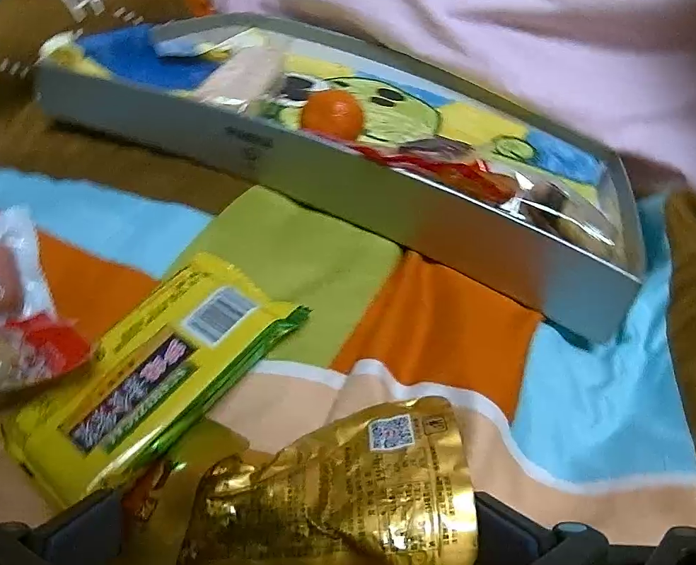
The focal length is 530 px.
farther from lens, the crinkled gold foil pouch near (x=329, y=516) or pixel (x=206, y=418) = pixel (x=206, y=418)
pixel (x=14, y=242) vs pixel (x=540, y=6) farther = pixel (x=540, y=6)
measured depth of pixel (x=312, y=545) (cm) = 12.8
pixel (x=267, y=555)-pixel (x=590, y=92) closer to camera = pixel (x=267, y=555)
